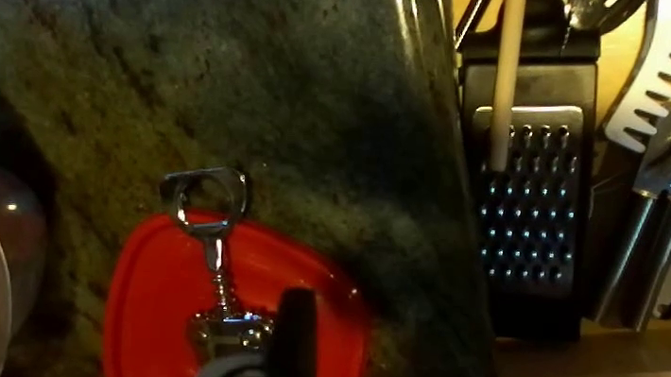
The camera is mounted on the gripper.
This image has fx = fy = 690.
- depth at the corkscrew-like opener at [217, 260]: 38 cm.
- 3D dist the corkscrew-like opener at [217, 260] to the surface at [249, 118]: 8 cm.
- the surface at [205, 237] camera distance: 38 cm.
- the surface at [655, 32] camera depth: 42 cm.
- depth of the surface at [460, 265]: 36 cm.
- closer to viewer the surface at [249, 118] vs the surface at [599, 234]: The surface at [249, 118].
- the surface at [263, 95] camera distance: 37 cm.
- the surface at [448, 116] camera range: 35 cm.
